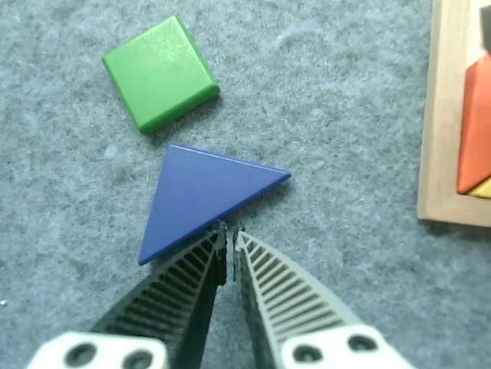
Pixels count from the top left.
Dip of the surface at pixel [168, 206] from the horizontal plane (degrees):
1 degree
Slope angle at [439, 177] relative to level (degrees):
1 degree
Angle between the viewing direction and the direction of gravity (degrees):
8 degrees
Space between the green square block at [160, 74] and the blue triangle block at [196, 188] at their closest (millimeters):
9 mm
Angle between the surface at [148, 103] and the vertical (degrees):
89 degrees
